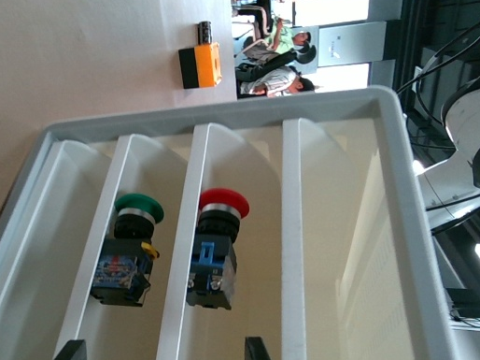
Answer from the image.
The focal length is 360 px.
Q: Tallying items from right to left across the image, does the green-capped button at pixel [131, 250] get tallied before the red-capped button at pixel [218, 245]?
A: No.
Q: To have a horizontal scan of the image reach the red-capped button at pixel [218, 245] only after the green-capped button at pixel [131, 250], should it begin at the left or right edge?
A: Left.
